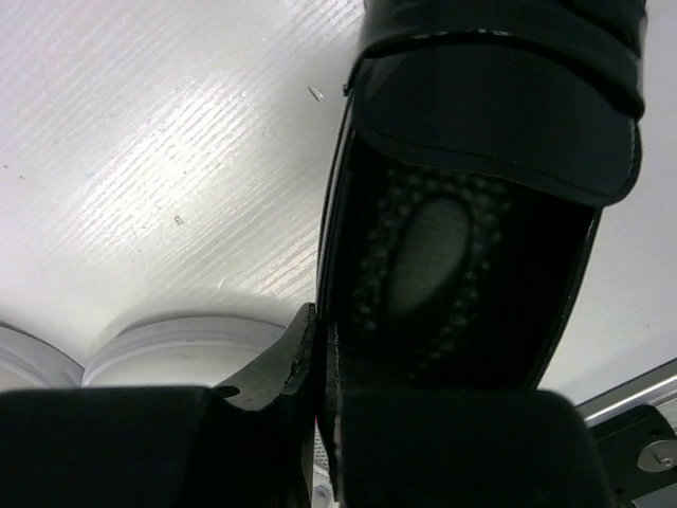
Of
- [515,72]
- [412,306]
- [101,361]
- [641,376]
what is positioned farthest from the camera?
[641,376]

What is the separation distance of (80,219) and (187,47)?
0.10 meters

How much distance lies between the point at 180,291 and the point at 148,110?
93mm

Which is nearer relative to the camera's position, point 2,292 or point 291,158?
point 291,158

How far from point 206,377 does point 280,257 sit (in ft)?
0.23

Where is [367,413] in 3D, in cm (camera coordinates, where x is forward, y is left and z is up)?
(3.3, -0.2, -1.2)

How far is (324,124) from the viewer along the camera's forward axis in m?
0.19

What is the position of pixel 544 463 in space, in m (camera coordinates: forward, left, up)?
(0.030, -0.015, -0.015)

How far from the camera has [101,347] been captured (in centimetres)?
24.2

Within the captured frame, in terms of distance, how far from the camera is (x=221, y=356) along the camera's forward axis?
0.21 metres

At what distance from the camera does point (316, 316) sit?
12.6cm

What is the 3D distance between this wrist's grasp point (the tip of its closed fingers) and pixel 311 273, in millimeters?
72

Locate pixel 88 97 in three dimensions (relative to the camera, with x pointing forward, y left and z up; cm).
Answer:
(18.1, 11.1, 7.0)

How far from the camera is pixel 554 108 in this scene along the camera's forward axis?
10.5cm

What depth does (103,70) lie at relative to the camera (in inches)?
6.95

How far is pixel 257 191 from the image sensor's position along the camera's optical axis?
0.658 ft

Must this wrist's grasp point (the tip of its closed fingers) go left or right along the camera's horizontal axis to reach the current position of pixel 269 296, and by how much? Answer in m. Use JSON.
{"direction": "left", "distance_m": 0.033}

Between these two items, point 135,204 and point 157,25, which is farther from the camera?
point 135,204

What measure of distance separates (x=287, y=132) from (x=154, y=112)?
5.9 centimetres

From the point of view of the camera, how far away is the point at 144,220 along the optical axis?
20.7 centimetres

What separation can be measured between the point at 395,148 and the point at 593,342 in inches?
8.10

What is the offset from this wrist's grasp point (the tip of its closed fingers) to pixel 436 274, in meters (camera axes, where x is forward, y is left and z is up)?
(0.013, -0.042, 0.012)

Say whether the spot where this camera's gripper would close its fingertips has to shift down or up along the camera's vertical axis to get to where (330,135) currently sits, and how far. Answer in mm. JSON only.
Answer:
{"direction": "up", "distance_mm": 74}

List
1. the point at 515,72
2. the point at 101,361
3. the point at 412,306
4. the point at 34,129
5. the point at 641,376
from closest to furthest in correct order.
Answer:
1. the point at 515,72
2. the point at 412,306
3. the point at 34,129
4. the point at 101,361
5. the point at 641,376

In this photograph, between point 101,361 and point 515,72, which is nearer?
point 515,72

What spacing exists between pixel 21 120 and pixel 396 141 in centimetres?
18.0

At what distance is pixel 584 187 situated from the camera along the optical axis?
106 mm
